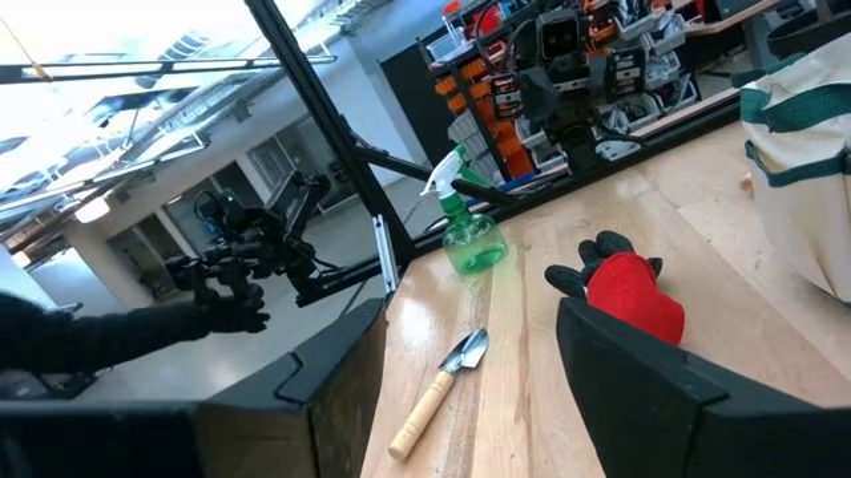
Q: Suppose the red glove at pixel [618, 274] slid a tiny bit left within the picture. Would its on-screen distance from the wooden handle at pixel [406, 438] grow?
a. no b. yes
A: a
Q: Measuring each object's horizontal distance from the right edge of the image, which is farther, the red glove at pixel [618, 274] or the wooden handle at pixel [406, 438]?
a. the wooden handle b. the red glove
A: a
Q: Compared with the red glove at pixel [618, 274], does the wooden handle at pixel [406, 438] have more room between it and the photo's bottom edge?
a. no b. yes
A: a
